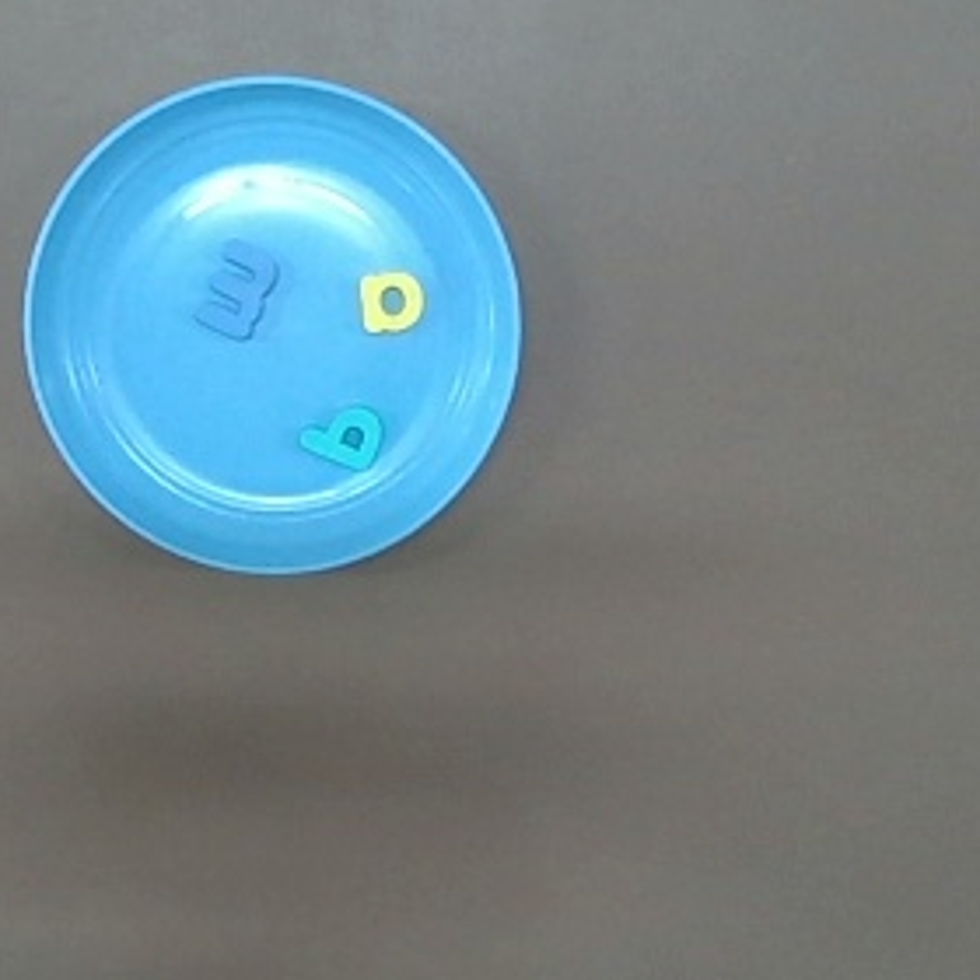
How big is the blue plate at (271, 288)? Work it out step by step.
Physical span ≈ 19.6 cm
Opposite edges: (273, 78), (273, 572)
Span in pixels = 572 − 78 = 494 px
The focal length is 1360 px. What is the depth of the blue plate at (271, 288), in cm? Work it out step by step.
Distance = focal length × physical span / span in pixels = 1360 × 19.6 / 494 = 54.0 cm
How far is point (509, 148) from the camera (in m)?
0.548
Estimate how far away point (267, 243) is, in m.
0.551
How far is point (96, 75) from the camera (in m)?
0.543
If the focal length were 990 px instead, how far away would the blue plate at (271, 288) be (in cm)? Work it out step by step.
Distance = focal length × physical span / span in pixels = 990 × 19.6 / 494 = 39.3 cm
